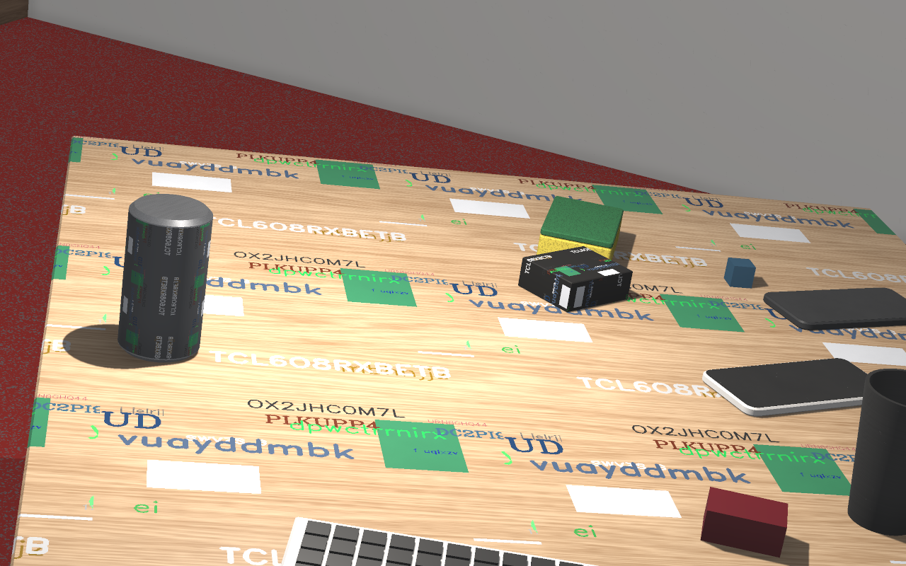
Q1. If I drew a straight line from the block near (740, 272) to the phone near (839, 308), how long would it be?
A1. Looks like 10 cm.

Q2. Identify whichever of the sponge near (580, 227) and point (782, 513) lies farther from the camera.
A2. Looks like the sponge near (580, 227).

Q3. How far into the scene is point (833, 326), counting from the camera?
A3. Its depth is about 175 cm.

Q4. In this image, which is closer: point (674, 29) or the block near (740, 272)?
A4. The block near (740, 272) is in front.

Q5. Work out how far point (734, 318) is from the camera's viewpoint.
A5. I'd say 174 cm.

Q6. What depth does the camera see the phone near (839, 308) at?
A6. Looks like 179 cm.

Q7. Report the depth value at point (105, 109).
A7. The depth is 477 cm.

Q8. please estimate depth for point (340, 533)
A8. Close to 123 cm.

